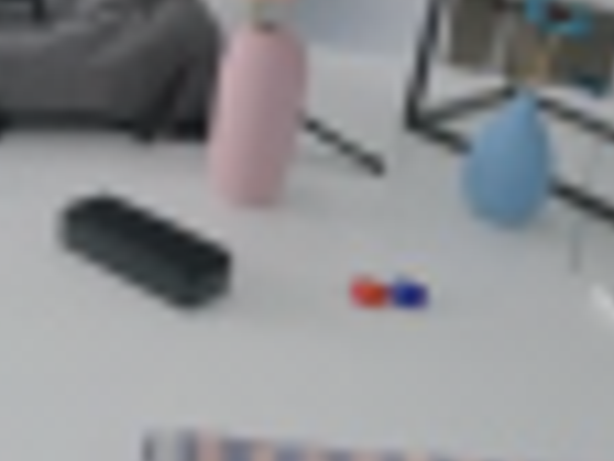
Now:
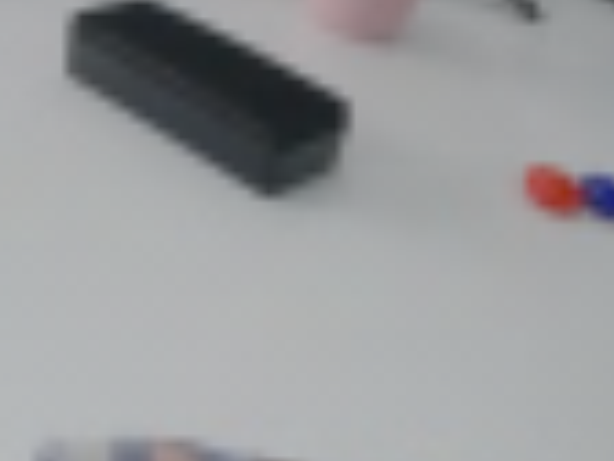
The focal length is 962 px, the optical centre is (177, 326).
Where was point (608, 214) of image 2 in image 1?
[407, 304]
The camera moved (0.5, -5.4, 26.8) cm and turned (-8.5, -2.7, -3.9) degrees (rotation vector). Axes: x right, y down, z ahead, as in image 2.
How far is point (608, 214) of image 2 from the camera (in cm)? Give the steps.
Same point in image 1: (407, 304)
Lens distortion: too large to triangulate
Depth: about 42.2 cm
